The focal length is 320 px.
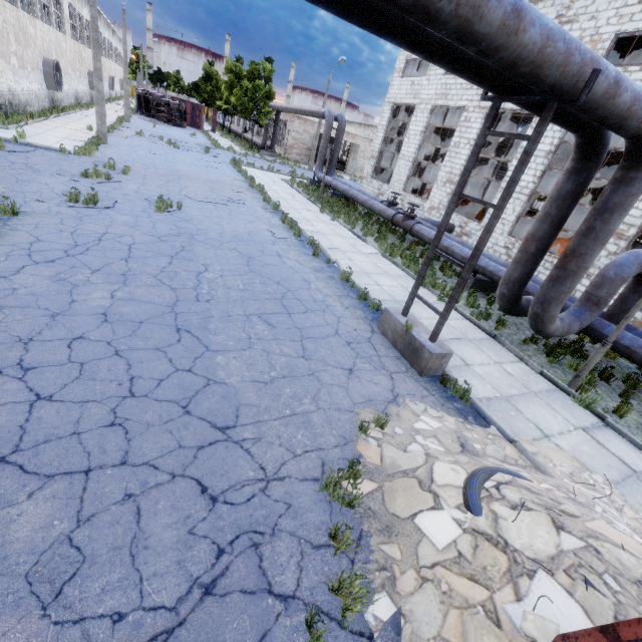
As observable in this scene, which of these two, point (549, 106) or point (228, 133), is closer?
point (549, 106)

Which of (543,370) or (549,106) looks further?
(543,370)

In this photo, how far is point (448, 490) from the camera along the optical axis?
366 centimetres

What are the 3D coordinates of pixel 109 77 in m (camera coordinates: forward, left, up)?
(49.44, 32.52, 37.46)

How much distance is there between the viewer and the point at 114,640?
239 cm

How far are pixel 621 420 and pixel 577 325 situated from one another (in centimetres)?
231

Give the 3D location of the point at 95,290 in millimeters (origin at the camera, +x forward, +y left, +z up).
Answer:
(6137, 4305, 585)

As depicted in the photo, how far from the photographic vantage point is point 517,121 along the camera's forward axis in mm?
28906

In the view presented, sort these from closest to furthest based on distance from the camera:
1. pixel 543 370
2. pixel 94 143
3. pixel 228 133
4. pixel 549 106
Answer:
pixel 549 106 < pixel 543 370 < pixel 94 143 < pixel 228 133

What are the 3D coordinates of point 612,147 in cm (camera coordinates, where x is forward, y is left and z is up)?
(1200, -1089, 647)

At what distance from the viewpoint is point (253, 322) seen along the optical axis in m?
6.57

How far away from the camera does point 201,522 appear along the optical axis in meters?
3.21

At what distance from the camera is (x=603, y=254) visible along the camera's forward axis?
12.1 m

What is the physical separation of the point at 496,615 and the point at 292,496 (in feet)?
6.84

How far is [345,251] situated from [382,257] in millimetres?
1704

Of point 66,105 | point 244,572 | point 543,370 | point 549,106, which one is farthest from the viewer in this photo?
point 66,105

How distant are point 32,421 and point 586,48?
26.3 ft

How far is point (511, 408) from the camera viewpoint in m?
6.28

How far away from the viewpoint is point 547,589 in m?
2.64

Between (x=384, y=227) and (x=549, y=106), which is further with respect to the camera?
(x=384, y=227)

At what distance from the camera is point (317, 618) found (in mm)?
2801

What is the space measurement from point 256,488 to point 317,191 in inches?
842

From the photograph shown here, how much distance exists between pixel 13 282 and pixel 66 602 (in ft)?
18.2
